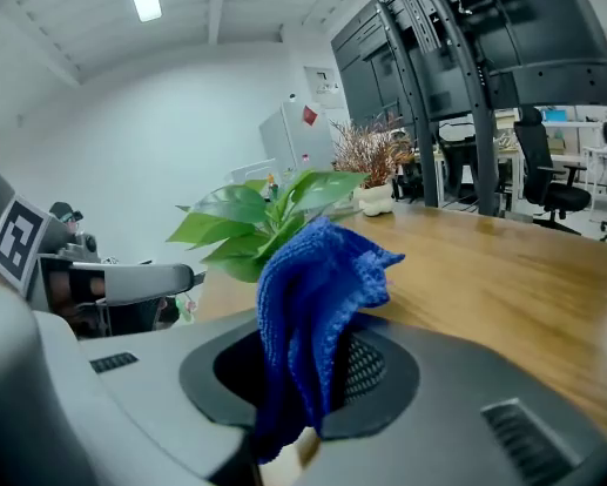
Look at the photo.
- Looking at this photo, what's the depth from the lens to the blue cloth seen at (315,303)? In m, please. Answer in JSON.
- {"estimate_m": 0.09}
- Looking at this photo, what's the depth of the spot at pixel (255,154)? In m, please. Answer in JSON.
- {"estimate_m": 1.78}
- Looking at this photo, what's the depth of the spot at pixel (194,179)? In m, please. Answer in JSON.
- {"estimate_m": 1.63}
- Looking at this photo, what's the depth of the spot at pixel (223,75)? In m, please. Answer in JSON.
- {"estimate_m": 1.38}
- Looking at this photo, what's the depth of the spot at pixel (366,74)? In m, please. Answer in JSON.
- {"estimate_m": 0.64}
